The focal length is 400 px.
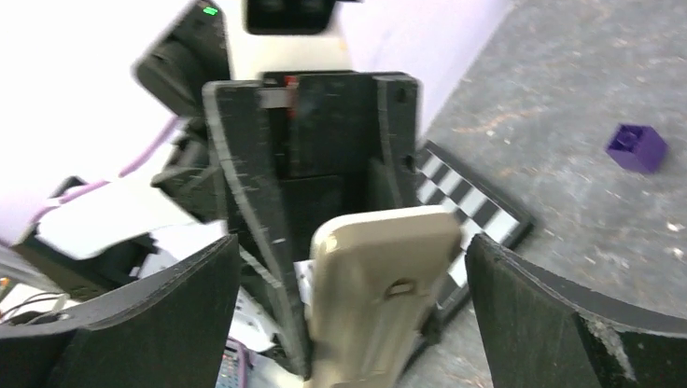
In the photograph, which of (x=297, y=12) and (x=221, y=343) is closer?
(x=221, y=343)

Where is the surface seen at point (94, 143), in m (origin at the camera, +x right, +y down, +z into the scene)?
(-0.443, -0.091, 0.732)

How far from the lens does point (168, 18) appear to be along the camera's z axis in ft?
2.29

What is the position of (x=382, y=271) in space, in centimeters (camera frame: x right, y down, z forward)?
(1.2, 2.4, 12.5)

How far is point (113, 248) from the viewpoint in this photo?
45.7 cm

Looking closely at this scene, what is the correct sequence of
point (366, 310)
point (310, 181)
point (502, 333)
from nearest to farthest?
1. point (502, 333)
2. point (366, 310)
3. point (310, 181)

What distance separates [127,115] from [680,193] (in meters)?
0.80

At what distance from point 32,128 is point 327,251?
0.79 m

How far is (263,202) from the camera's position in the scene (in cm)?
16.7

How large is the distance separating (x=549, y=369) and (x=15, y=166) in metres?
0.88

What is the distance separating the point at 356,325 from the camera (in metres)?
0.14

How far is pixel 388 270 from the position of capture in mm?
125

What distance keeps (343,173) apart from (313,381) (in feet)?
0.32

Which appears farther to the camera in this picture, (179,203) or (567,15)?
(567,15)

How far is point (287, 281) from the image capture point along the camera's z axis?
15.8 centimetres

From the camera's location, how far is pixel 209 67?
242mm

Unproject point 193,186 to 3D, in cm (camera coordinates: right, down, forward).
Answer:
(-10.8, -0.6, 29.6)

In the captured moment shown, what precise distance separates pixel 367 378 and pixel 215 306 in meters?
0.07

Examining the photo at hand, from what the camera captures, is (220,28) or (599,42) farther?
(599,42)

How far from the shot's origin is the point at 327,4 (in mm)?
180

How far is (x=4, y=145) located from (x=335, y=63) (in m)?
0.76

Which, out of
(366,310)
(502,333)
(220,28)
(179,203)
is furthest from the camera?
(179,203)

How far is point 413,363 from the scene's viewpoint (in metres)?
0.52
